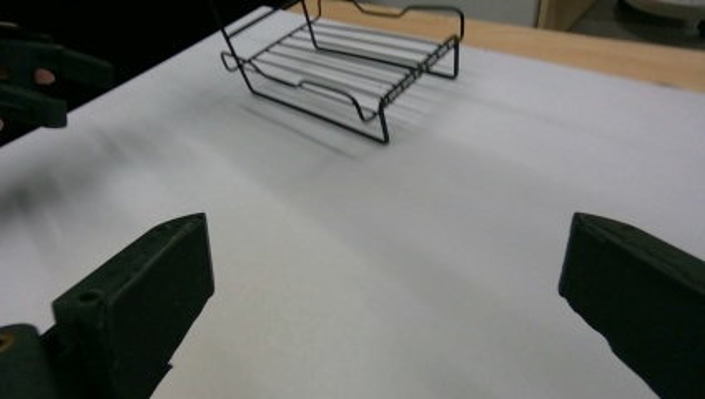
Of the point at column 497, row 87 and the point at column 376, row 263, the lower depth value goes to the point at column 376, row 263.
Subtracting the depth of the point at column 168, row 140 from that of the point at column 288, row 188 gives -0.090 metres.
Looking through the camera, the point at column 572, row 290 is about 0.088 metres away.
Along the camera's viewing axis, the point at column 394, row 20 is 0.503 metres out.
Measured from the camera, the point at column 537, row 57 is 0.368 metres away.
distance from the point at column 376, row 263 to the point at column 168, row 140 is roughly 0.278 metres
